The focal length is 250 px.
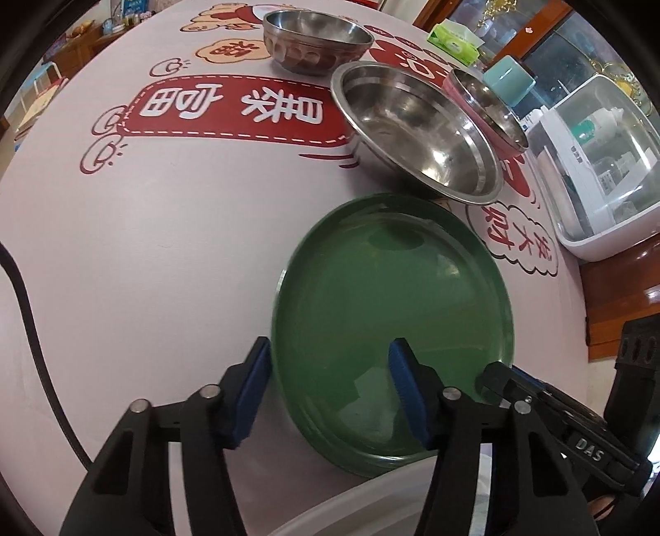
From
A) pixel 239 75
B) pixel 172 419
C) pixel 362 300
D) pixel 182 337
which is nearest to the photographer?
pixel 172 419

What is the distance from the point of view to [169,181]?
0.425 feet

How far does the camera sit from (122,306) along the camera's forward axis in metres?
0.105

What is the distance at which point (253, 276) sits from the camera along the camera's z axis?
0.434ft

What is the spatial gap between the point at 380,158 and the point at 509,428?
144 mm

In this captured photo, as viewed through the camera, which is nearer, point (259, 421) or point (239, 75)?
point (259, 421)

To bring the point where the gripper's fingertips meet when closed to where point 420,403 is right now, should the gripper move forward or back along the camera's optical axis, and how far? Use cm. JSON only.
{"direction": "back", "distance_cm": 5.7}

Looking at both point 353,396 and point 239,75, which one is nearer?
point 353,396

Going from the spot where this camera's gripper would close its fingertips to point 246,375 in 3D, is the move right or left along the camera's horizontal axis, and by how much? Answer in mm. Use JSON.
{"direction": "left", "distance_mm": 30}

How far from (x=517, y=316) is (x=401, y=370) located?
0.178 m

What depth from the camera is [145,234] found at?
0.388ft

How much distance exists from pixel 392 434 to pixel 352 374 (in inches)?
1.80

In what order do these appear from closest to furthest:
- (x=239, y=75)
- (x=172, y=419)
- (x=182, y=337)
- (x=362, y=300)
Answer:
(x=172, y=419) < (x=182, y=337) < (x=362, y=300) < (x=239, y=75)

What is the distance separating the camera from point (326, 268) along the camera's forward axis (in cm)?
13.7

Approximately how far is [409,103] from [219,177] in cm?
17.5

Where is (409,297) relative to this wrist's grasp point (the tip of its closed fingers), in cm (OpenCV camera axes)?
(5.0, -2.4, 2.0)

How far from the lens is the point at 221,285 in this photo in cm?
12.6

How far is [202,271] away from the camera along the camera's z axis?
0.124 m

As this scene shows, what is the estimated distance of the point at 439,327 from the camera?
0.498ft

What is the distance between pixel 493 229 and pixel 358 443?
22.1cm

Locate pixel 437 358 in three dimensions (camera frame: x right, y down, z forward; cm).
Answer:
(7.0, 5.0, 14.6)

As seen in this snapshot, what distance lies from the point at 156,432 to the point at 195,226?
110mm

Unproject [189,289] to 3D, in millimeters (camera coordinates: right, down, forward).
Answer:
(-73, 5, 120)

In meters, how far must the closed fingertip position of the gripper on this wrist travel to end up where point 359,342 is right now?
0.017

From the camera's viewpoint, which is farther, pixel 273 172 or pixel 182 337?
pixel 273 172

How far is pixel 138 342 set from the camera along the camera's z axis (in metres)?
0.104

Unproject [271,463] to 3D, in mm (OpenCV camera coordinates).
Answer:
(-31, 99, 107)
